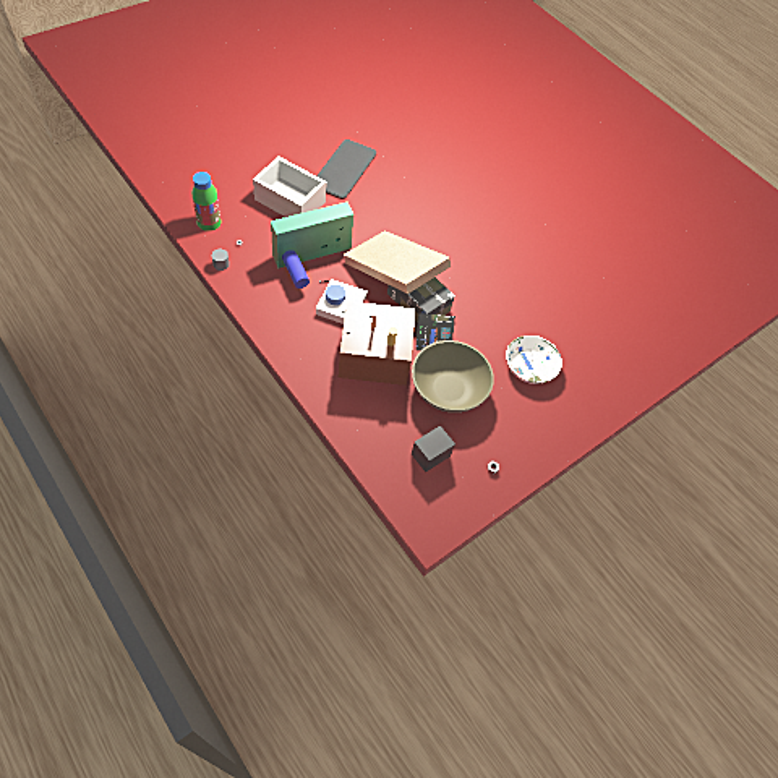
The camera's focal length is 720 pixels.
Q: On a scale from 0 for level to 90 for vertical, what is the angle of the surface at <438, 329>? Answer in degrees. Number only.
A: 44
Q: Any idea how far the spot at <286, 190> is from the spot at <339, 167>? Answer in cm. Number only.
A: 12
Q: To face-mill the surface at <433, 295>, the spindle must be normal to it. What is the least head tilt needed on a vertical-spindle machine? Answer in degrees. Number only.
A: 1
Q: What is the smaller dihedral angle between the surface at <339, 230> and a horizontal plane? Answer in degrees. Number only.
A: 89
